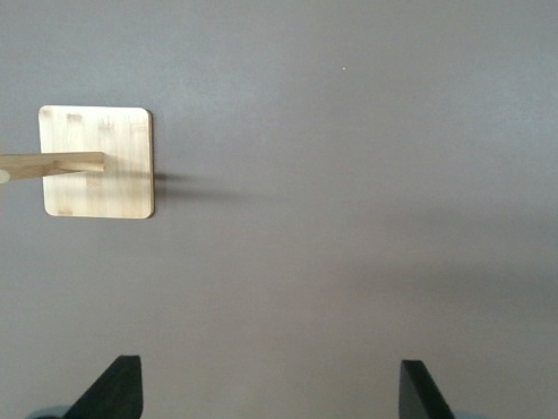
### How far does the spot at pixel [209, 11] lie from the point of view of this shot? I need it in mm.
615

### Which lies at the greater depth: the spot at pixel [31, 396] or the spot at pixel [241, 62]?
spot at pixel [31, 396]

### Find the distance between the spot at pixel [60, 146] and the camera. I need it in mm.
646

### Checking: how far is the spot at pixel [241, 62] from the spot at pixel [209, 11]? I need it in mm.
80

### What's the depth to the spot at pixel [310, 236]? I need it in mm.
651

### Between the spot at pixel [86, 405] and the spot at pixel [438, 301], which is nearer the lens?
spot at pixel [86, 405]

